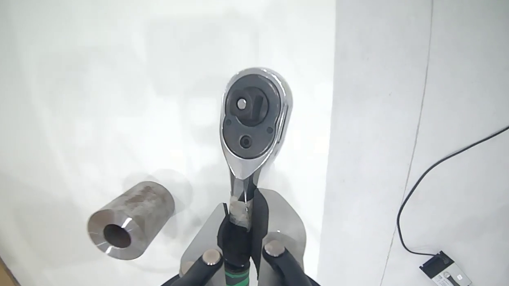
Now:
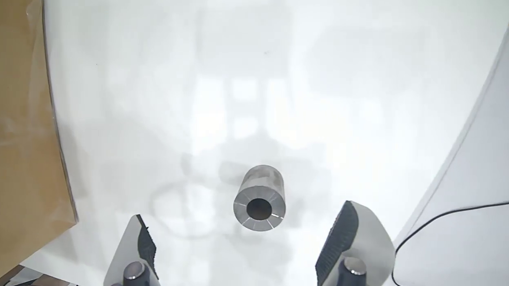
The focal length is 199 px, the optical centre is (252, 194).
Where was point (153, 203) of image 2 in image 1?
[68, 253]
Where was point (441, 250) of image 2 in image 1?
[443, 204]
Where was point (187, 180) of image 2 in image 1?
[84, 222]
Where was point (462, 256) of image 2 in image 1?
[468, 203]
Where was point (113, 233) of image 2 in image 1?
out of view
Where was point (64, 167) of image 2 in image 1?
out of view
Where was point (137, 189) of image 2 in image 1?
[48, 243]
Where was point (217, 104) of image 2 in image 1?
[70, 136]
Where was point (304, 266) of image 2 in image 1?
hidden
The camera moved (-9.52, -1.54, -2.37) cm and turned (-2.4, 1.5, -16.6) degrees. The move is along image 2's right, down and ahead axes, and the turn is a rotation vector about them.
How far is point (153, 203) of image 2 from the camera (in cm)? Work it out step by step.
Match in image 1: (68, 253)
Lens distortion: too large to triangulate
Depth by eye ≈ 21.6 cm
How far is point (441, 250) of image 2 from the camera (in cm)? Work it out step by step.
Match in image 1: (443, 204)
Lens distortion: too large to triangulate
Depth by eye ≈ 80.6 cm
